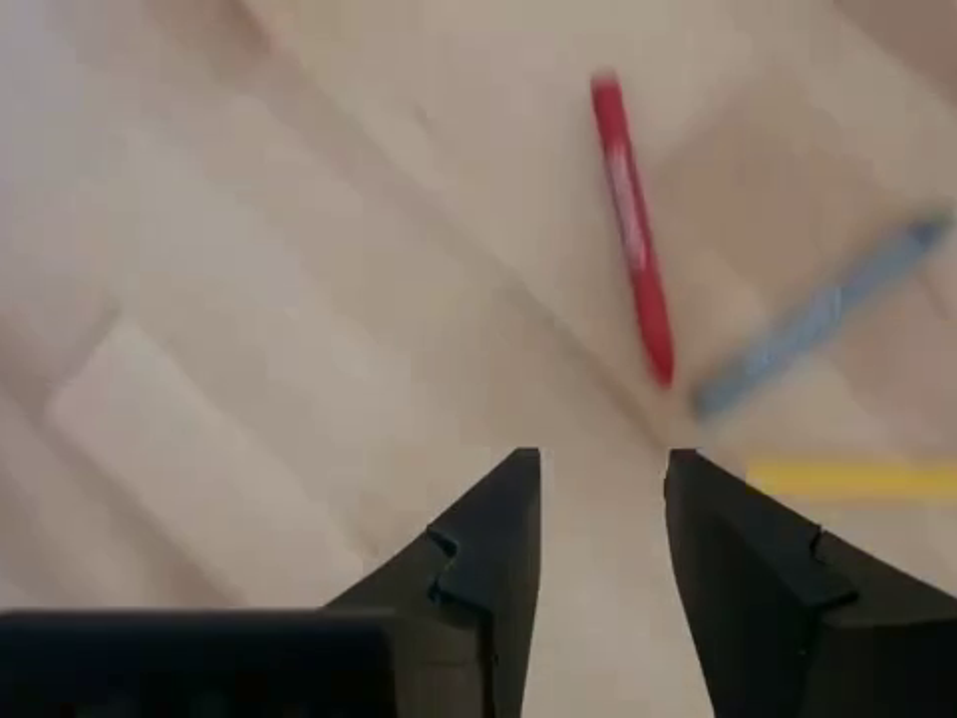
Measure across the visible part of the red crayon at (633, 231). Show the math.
True size ≈ 8.9 cm
Endpoints: (601, 74), (666, 387)
Size in pixels = √((666 - 601)² + (387 - 74)²) = 320 px
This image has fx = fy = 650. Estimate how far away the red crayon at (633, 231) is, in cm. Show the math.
Distance from the camera = focal length × true size / size in pixels = 650 × 8.9 / 320 = 18.1 cm
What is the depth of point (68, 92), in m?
0.19
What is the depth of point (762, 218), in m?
0.18
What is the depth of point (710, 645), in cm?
8.6
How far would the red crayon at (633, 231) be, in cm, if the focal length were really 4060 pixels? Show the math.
Distance from the camera = focal length × true size / size in pixels = 4060 × 8.9 / 320 = 112.9 cm
